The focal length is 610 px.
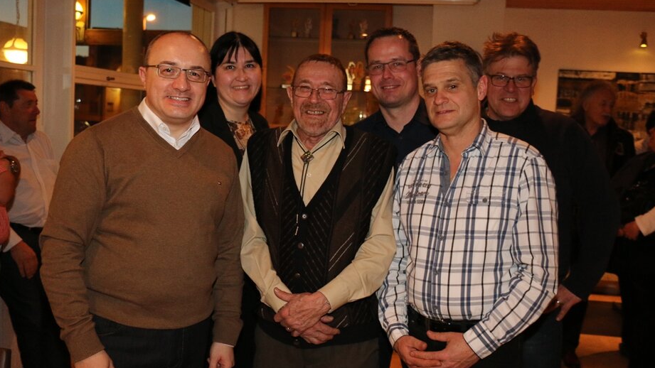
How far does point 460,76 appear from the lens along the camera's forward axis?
1.93 m

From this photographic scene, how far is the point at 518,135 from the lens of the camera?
2.37m

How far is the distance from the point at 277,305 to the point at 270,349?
21 cm

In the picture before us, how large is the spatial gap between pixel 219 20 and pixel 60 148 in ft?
8.55

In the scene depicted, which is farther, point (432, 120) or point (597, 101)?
point (597, 101)

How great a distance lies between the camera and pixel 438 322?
189 centimetres

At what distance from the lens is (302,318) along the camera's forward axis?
2.04m

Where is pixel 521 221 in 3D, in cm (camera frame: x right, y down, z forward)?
(57, 11, 180)

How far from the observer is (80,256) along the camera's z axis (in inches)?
71.3

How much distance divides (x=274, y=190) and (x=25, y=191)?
2010 mm

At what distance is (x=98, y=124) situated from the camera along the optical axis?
1.92m

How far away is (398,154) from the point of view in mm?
2567

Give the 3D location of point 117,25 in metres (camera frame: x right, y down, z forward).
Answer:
(-1.62, -1.22, 4.75)

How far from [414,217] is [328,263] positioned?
0.35 metres

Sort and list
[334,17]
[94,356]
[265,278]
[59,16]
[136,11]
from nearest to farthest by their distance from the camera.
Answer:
1. [94,356]
2. [265,278]
3. [59,16]
4. [136,11]
5. [334,17]

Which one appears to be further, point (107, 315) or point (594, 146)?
point (594, 146)

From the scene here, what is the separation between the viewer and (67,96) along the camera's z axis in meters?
4.02

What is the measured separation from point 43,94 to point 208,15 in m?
2.47

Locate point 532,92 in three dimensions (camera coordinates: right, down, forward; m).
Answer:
(0.80, -0.36, 2.41)

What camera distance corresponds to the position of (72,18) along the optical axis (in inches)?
156

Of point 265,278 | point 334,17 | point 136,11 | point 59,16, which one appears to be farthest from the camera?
point 334,17

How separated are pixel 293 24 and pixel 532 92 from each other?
13.5 feet

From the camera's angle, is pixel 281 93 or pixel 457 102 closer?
pixel 457 102
